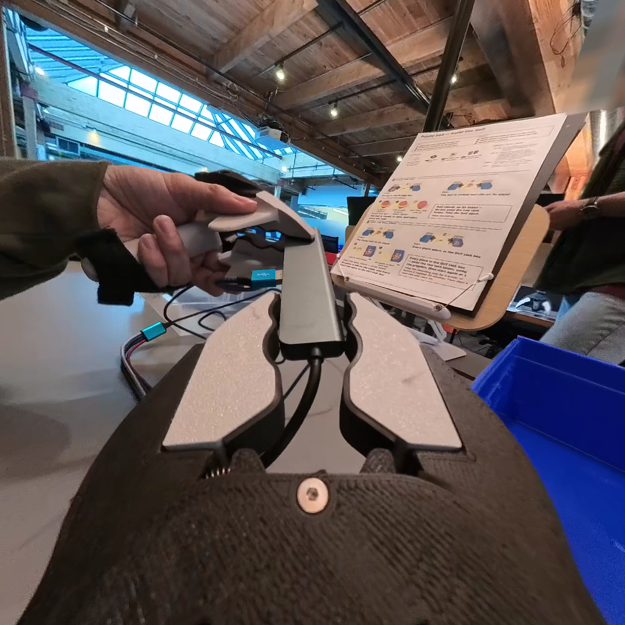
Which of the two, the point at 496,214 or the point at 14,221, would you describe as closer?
the point at 14,221

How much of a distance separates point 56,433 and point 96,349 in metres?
0.14

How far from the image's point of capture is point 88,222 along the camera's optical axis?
0.18m

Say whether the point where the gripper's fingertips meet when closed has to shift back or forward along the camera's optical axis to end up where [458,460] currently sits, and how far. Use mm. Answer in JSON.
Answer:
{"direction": "back", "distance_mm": 85}

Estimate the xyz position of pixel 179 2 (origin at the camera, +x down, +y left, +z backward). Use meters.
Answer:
(-4.007, 1.720, -3.393)

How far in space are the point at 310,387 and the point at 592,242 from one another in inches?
50.76

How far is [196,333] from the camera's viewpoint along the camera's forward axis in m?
0.39

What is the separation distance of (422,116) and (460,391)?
5.68m

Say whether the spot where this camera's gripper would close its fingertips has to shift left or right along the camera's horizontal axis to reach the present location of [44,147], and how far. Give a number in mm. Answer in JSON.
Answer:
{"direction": "left", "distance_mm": 5093}

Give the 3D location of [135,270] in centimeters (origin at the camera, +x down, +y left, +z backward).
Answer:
(-3.1, 13.1, -19.3)

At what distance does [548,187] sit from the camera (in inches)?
179.35

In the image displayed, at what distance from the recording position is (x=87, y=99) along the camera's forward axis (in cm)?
488.3

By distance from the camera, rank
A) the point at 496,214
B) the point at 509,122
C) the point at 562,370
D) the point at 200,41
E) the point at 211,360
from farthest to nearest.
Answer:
the point at 200,41 → the point at 509,122 → the point at 496,214 → the point at 562,370 → the point at 211,360

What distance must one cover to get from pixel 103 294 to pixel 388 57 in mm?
4207

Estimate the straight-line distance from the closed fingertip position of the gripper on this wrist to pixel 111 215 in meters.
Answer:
0.17

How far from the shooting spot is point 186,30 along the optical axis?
3.85 meters

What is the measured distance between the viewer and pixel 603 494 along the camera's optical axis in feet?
0.76

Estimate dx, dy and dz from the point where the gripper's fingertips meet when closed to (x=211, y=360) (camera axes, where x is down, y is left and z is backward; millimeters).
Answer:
(24, 33, 59)

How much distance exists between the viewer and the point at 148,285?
0.673 ft

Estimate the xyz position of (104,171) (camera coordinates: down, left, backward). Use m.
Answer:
(-0.099, 0.146, -0.184)

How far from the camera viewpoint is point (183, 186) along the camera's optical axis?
0.635ft

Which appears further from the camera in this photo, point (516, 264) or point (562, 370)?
point (516, 264)

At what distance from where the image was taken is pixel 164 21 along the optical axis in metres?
3.77

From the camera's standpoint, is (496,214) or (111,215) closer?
(111,215)

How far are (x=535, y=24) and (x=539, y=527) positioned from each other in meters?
3.58

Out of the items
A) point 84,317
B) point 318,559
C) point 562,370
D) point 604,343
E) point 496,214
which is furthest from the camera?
point 604,343

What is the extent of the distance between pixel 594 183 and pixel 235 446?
4.696 ft
